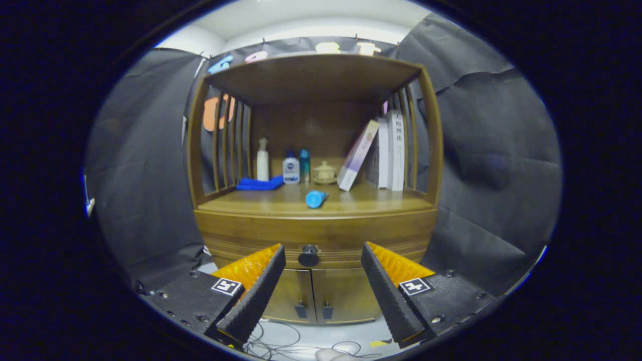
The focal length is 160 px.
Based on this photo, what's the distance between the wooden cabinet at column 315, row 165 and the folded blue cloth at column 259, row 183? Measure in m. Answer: 0.207
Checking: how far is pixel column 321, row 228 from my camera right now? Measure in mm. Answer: 271
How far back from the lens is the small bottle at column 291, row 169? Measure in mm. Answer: 535
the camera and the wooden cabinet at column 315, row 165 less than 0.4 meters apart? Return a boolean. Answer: False
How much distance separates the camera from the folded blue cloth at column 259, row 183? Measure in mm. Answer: 514
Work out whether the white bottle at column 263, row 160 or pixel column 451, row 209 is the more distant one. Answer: pixel column 451, row 209
